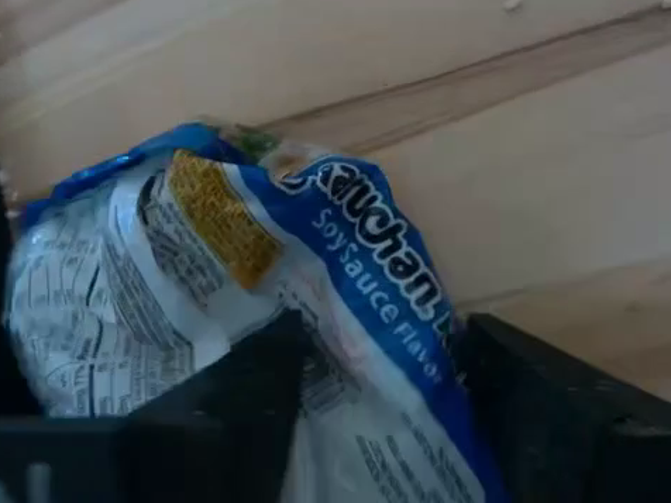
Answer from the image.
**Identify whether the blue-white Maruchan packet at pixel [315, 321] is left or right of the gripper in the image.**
left

